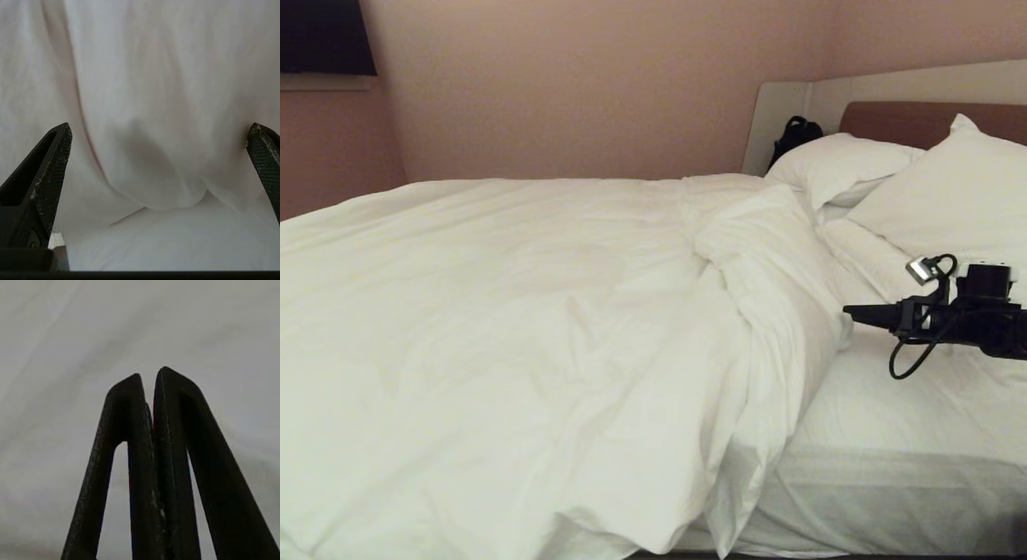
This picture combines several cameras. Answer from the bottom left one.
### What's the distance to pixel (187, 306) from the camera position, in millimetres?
Roughly 405 mm from the viewpoint.

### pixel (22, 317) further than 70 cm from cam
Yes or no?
no

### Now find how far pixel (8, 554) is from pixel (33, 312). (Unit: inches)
About 6.9 in, straight-line.

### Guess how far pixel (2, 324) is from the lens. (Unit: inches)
16.2 in, roughly.

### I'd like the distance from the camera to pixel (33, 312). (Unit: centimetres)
About 41.5 cm from the camera.

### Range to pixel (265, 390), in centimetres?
Roughly 37.5 cm from the viewpoint.

